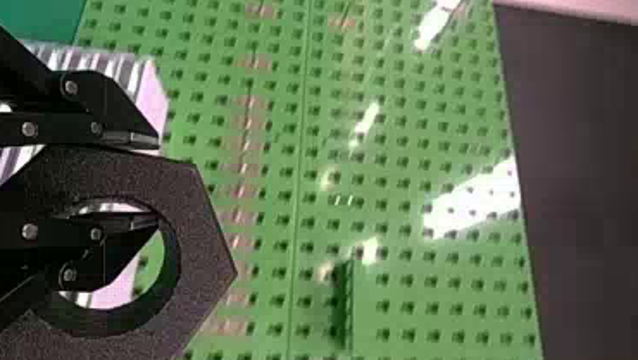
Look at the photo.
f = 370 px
camera depth of the point at [581, 50] (centimetres): 109.2
depth to the point at [390, 202] (centimetres): 77.3
camera-to-point at [214, 30] distance (centimetres): 83.3
the point at [4, 159] depth (centimetres): 51.8
the point at [531, 123]–the point at [4, 159] distance (centimetres): 110.9
